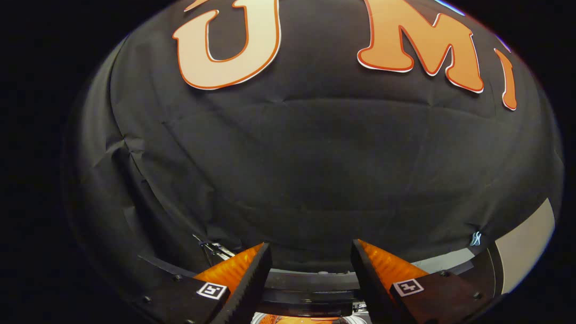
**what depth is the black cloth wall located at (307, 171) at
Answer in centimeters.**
about 40 cm

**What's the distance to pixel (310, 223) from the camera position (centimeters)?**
about 49 cm

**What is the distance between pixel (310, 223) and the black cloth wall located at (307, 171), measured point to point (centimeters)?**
about 20 cm

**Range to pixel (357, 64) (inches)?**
about 10 in

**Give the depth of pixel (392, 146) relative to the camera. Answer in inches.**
about 13 in

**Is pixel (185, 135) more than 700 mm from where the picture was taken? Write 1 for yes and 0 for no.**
0

